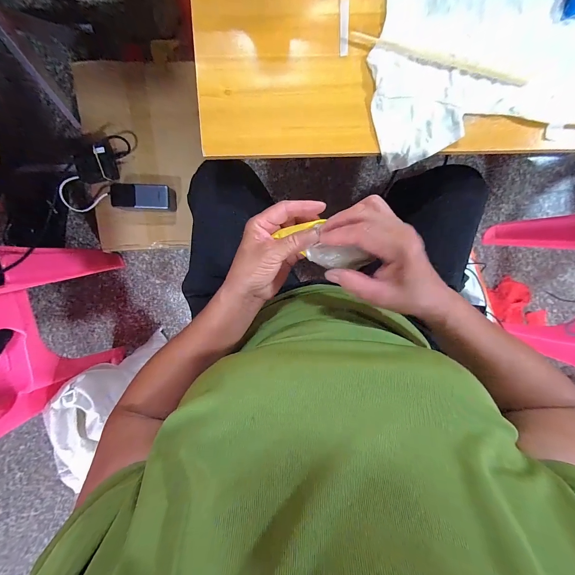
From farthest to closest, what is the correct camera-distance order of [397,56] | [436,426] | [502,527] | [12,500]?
[12,500] → [397,56] → [436,426] → [502,527]

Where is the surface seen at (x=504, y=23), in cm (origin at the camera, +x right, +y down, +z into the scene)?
(26.4, -32.1, 33.3)

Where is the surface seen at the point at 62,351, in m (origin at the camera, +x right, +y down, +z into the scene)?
(-0.757, 0.216, 0.903)

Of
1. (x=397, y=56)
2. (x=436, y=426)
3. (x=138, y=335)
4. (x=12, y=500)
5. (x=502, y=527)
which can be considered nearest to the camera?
(x=502, y=527)

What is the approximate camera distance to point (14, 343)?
0.556 meters

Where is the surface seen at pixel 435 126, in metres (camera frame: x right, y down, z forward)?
(0.189, -0.205, 0.348)

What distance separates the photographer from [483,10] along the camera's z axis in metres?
0.334

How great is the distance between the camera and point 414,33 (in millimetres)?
334

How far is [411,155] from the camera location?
357 millimetres

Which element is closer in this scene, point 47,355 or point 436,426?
point 436,426

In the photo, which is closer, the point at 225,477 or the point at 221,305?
the point at 225,477

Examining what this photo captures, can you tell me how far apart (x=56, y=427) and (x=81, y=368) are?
0.622 ft

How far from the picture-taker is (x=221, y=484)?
16.5cm

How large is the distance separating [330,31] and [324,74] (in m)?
0.044

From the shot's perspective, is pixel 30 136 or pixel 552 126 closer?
pixel 552 126

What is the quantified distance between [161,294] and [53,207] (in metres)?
0.367

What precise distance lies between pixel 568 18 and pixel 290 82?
1.139ft

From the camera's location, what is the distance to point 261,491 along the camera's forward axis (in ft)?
0.531

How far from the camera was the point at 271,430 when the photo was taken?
0.184 m

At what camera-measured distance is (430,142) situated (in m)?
0.351

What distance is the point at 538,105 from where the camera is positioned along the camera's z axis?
34.7 centimetres

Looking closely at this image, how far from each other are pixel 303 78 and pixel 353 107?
0.247ft

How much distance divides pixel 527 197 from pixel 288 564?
1.134m
